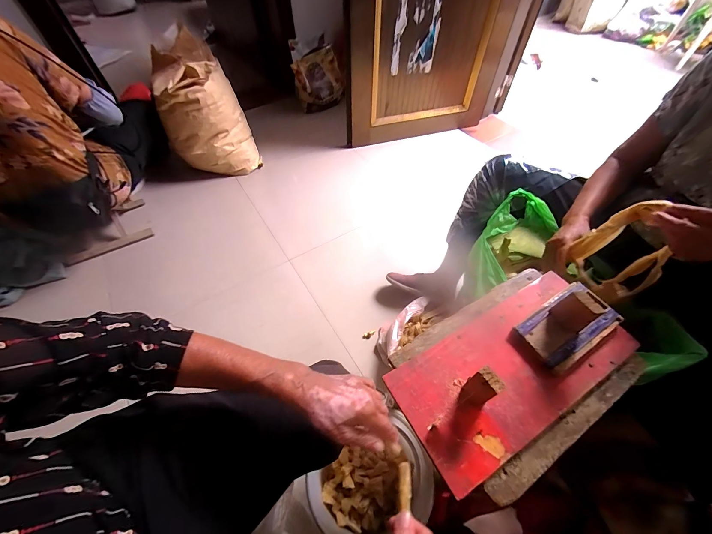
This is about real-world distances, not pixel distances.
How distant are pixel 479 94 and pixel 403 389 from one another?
5.436 ft

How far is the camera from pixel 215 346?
1.183 feet

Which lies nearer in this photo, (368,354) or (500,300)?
(500,300)

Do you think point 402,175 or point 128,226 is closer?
point 128,226

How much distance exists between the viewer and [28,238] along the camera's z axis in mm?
1140

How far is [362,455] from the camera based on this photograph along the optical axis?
67.4 centimetres

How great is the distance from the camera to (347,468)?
63.9cm

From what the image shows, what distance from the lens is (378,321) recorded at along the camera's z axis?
979mm

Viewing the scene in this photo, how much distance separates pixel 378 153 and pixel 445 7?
644mm

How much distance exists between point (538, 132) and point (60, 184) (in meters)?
2.596

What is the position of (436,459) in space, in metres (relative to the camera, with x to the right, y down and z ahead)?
(0.103, 0.247, 0.384)

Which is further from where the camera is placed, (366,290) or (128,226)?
(128,226)

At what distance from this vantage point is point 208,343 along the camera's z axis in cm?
36.3

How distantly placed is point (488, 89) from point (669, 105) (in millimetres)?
1125

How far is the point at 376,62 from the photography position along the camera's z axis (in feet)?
4.205

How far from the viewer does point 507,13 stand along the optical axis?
1324mm

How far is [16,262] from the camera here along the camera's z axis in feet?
3.621

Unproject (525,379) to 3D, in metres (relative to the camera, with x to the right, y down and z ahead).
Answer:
(0.250, 0.165, 0.440)

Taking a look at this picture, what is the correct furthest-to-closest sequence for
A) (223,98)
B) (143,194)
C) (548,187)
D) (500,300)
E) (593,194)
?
(143,194), (223,98), (548,187), (593,194), (500,300)

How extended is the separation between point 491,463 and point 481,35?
1.673 m

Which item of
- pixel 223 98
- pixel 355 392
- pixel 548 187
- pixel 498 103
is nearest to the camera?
pixel 355 392

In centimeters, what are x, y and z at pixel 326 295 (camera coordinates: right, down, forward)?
(-10.6, 10.1, 106.2)

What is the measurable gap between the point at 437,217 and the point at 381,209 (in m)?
0.339
